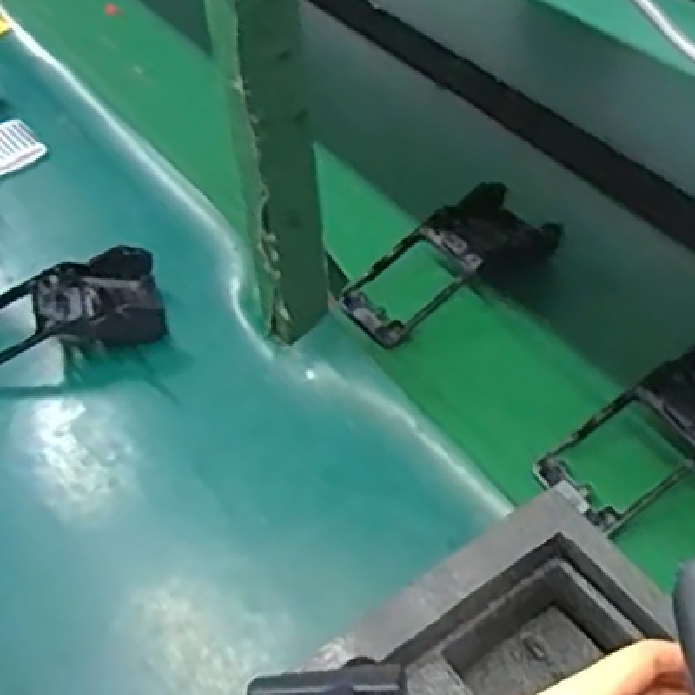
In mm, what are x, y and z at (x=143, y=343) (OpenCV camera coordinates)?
(-160, -3, 764)

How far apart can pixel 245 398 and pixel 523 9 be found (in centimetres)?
82.8

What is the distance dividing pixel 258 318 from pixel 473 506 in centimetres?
23.5

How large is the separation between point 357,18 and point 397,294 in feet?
1.39

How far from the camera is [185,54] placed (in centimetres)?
109.2

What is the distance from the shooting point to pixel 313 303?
73.5 centimetres

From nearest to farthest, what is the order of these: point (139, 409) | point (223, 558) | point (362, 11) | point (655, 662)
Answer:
1. point (655, 662)
2. point (223, 558)
3. point (139, 409)
4. point (362, 11)

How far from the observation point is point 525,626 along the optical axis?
545mm

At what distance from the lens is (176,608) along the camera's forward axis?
0.61m

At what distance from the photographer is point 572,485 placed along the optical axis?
0.63 m

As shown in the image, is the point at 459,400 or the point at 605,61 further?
the point at 605,61

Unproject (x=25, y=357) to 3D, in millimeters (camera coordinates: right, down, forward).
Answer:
(-245, 8, 741)

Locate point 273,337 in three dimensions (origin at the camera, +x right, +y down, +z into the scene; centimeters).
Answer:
(-5.6, -0.7, 73.2)

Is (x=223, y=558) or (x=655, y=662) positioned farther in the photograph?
(x=223, y=558)

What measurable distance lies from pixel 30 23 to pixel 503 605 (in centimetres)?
99.4

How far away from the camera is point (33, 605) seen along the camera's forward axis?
0.64 metres

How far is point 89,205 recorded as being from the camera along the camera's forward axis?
2.979 feet

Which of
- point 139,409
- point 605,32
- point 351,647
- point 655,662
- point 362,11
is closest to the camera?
point 655,662

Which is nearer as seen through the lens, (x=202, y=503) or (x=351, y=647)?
(x=351, y=647)

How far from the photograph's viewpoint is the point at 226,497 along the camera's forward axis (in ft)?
2.17

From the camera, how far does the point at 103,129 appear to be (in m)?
0.98

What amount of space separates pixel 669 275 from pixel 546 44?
584 mm

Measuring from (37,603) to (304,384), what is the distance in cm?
23.5
